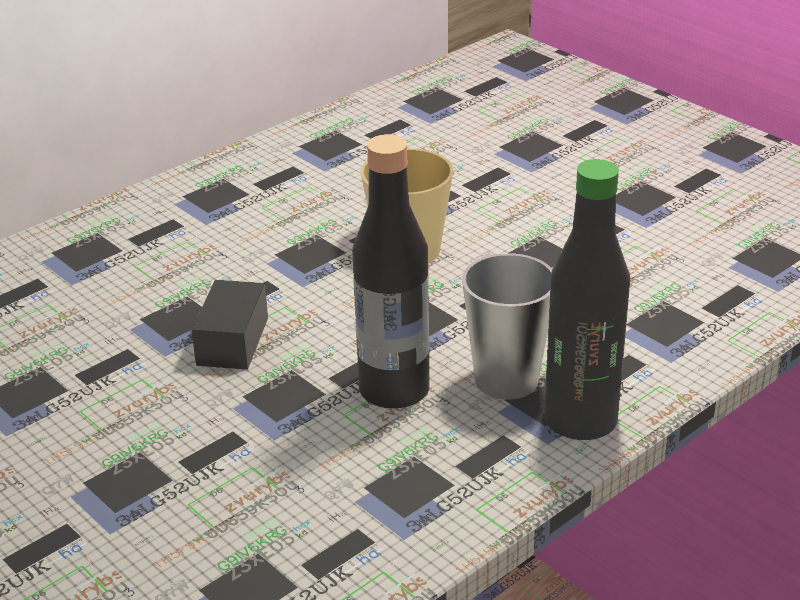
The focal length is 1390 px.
300 centimetres — is the block near (230,324) closer than that to the camera? Return a boolean.
True
Depth to the bottle near (588,313), please. (in cm) No need to be exact. Tell me briefly.
Maybe 104 centimetres.
is pixel (571,391) closer than 74 centimetres to the camera
Return a boolean.
False
Tell me the distance from the viewpoint to the cup near (507,327). (in cm) No need to be exact. Answer in a sentence.
The camera is 110 centimetres from the cup near (507,327).
Which is the closer of the two, pixel (405,278) or pixel (440,288)? Answer in a sentence.
It looks like pixel (405,278) is nearer.
